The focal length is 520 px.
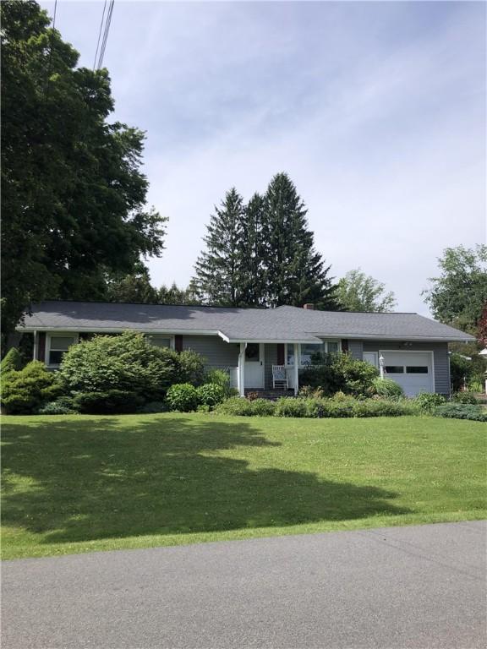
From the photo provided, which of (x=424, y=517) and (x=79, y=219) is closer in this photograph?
(x=424, y=517)

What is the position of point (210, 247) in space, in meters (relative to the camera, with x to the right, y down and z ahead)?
(-3.40, -8.08, 54.62)

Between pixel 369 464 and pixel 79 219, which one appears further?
pixel 79 219

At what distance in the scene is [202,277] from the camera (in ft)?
177

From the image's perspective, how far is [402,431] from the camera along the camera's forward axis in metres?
13.6

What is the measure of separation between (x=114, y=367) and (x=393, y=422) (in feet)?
29.0

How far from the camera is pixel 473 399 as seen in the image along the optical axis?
21125 millimetres

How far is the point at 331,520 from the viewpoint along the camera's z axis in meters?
6.84

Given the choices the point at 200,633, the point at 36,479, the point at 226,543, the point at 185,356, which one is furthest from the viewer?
the point at 185,356

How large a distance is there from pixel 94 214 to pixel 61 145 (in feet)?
59.6

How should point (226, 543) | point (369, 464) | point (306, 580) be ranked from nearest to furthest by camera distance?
point (306, 580) → point (226, 543) → point (369, 464)

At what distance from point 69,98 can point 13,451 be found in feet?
22.8

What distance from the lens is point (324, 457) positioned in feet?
34.6

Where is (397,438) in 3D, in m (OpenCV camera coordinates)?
(3.73, 2.75, 12.63)

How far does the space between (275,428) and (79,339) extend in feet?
34.5

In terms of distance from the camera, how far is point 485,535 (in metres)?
5.95

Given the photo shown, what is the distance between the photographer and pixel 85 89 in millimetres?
27422

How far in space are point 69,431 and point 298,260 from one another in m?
40.1

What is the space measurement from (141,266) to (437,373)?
1877cm

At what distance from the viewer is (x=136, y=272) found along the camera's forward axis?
3291cm

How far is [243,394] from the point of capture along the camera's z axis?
20.5 m

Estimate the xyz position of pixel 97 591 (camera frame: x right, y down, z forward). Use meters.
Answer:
(-1.18, 2.16, 4.23)
